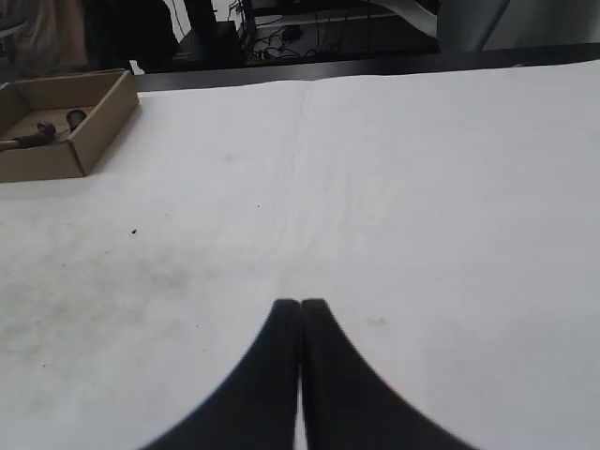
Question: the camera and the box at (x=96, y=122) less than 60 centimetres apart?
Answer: yes

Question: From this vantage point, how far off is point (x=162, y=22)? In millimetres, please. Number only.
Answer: 1686

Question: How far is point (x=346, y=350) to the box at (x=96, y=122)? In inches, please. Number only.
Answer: 17.3

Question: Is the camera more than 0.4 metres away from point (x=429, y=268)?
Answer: no

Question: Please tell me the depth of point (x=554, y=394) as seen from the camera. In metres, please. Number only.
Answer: 0.226

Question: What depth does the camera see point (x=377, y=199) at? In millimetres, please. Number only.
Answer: 352

